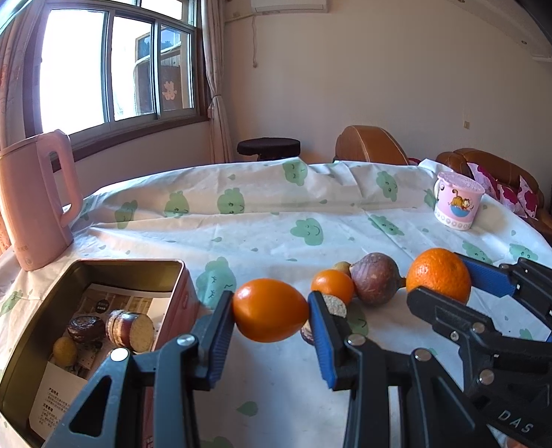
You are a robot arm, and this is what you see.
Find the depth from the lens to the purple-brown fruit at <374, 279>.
Roughly 176 mm
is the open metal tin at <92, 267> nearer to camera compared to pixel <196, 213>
Yep
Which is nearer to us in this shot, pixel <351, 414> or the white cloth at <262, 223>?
Pixel <351, 414>
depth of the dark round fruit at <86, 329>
Roughly 126 mm
